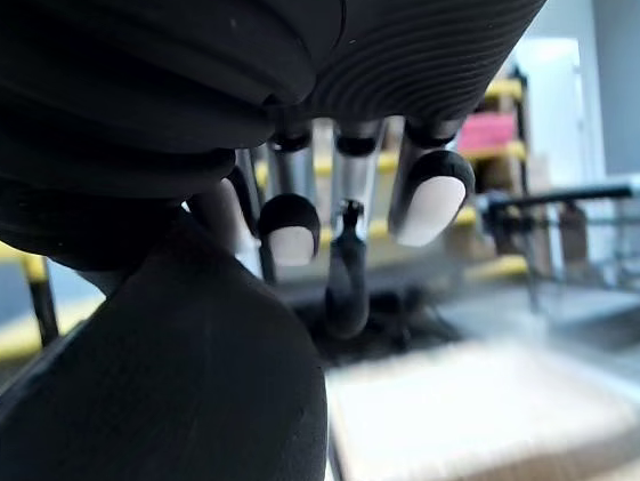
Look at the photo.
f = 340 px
How far is the surface at 163,290 from where the picture was taken (centimetres)? Roughly is fine. Answer in a sentence.
The z-distance from the camera to the surface at 163,290 is 7cm.
Which is at less depth: the surface at 243,113 or the surface at 276,113? Answer in a sentence.
Looking at the surface at 243,113 and the surface at 276,113, the camera sits closer to the surface at 243,113.
Taking the surface at 218,297 as the closer one, how much farther is the surface at 308,221 (centimetres)? Roughly is fine. Answer in a sentence.
Seen from the camera, the surface at 308,221 lies further off than the surface at 218,297 by about 5cm.
Which is nearer to us in this shot, the surface at 286,232 or the surface at 172,318? Answer in a sentence.
Measured from the camera, the closer of the surface at 286,232 and the surface at 172,318 is the surface at 172,318.
Give an estimate of the distance between the surface at 218,297 and the surface at 308,221. (in centimetres) Roughly is fine. Answer in a sentence.
The straight-line distance between the surface at 218,297 and the surface at 308,221 is 6cm.
What is the direct line distance between the surface at 163,290 and the surface at 243,113 (centimetres)? Roughly is fine. Answer in a sentence.
Between the surface at 163,290 and the surface at 243,113, the distance is 4cm.
